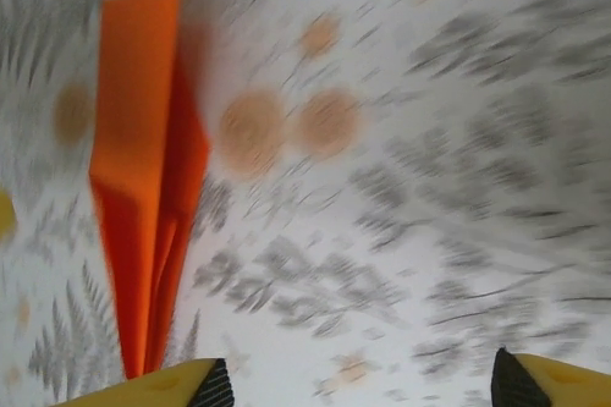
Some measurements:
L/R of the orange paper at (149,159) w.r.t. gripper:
left
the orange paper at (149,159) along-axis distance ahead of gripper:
136 millimeters
